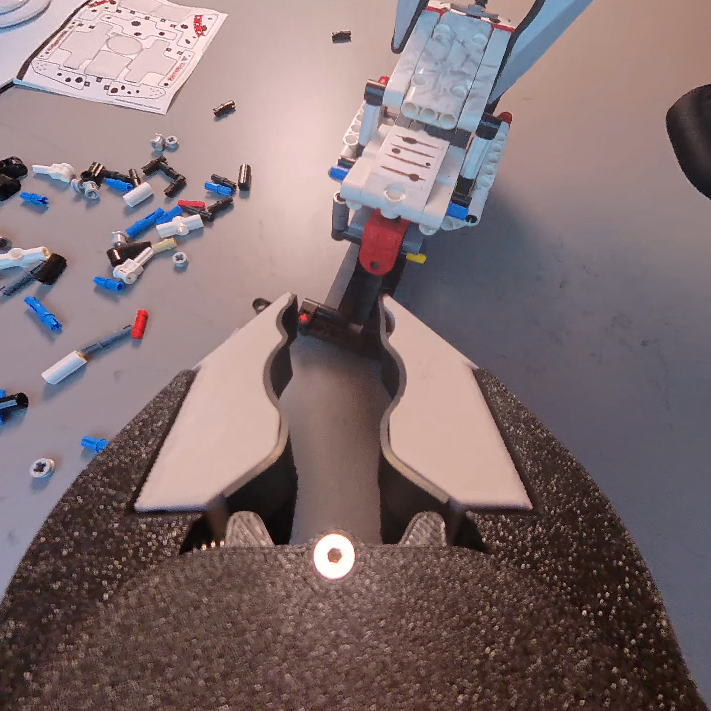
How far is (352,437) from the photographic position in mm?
165

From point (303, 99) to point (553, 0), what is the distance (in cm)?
17.3

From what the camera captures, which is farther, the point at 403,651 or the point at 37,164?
the point at 37,164

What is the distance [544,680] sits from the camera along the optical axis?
0.145 ft

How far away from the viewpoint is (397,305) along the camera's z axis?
0.13 metres

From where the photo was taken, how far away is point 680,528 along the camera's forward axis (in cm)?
16.5

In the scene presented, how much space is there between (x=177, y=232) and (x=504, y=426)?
19.4cm

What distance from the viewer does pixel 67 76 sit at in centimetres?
22.7

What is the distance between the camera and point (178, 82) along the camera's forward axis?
23.9 cm

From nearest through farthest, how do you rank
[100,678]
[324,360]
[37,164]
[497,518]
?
1. [100,678]
2. [497,518]
3. [324,360]
4. [37,164]

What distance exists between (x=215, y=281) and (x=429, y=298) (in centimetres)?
11.9

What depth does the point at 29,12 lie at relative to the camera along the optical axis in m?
0.24

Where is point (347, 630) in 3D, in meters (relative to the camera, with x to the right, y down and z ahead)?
(-0.001, 0.035, 0.047)

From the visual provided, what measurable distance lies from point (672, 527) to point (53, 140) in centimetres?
40.1

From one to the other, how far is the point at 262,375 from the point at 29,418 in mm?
137

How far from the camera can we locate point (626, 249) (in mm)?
222

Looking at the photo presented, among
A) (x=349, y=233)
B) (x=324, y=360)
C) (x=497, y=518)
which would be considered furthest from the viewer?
(x=324, y=360)

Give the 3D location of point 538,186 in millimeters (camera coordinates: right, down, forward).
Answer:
(124, -116, 235)

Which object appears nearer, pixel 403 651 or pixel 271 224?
pixel 403 651

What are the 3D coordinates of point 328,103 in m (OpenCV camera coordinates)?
(-0.020, -0.188, 0.247)

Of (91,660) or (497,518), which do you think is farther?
(497,518)

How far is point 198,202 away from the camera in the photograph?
0.654 ft

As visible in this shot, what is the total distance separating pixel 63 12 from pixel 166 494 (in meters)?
0.40
